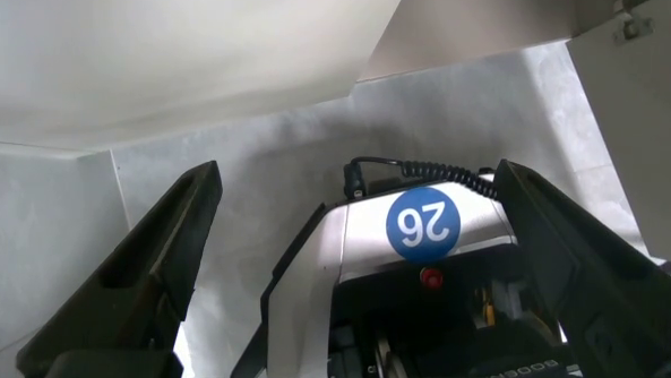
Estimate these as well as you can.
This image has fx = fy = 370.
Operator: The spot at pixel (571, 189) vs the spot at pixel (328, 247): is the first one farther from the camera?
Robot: Yes
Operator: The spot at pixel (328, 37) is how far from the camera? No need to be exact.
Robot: 33 cm
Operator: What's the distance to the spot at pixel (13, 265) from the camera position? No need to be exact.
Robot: 40 cm
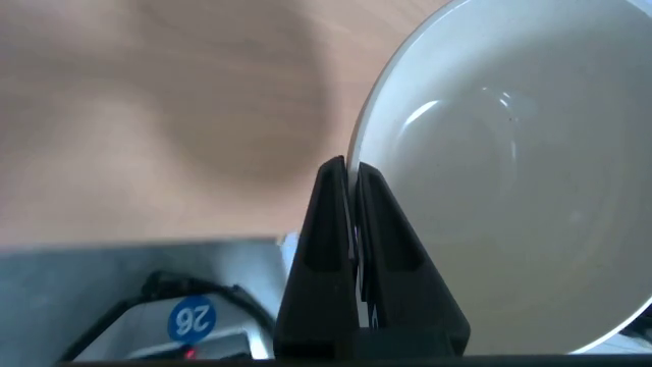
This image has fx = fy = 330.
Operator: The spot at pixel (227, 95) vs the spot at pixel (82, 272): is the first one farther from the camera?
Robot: No
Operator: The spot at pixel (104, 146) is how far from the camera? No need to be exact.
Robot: 14 cm
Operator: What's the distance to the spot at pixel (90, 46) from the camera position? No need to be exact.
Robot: 13 cm
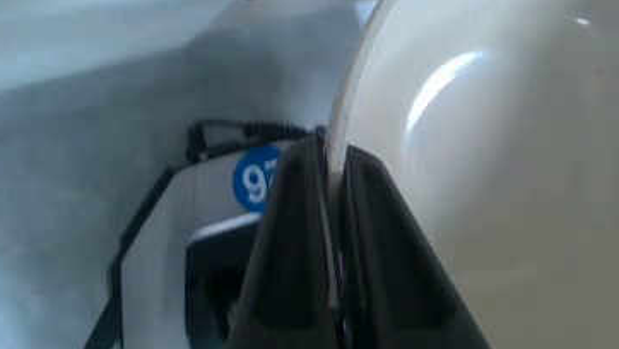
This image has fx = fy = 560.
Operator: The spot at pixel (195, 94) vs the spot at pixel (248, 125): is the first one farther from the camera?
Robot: Yes
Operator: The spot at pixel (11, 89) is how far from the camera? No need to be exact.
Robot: 83 cm
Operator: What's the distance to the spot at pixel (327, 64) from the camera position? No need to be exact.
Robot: 105 cm
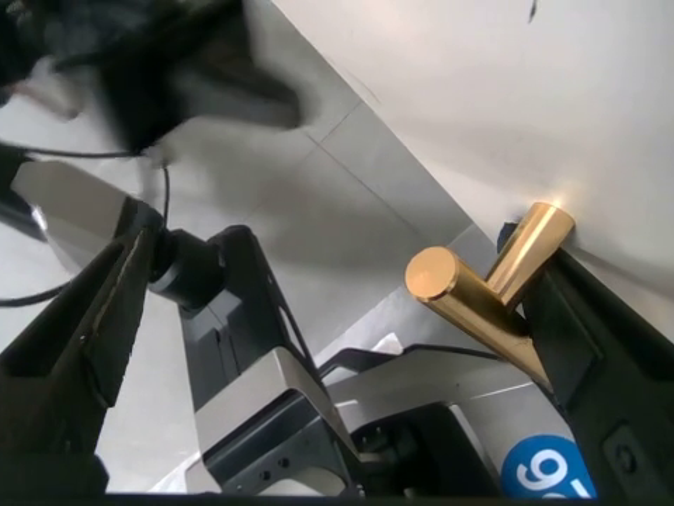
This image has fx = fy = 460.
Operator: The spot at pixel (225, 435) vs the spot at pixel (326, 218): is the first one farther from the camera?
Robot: No
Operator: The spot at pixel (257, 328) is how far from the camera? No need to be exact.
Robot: 49 cm
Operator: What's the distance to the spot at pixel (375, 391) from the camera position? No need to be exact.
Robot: 64 cm
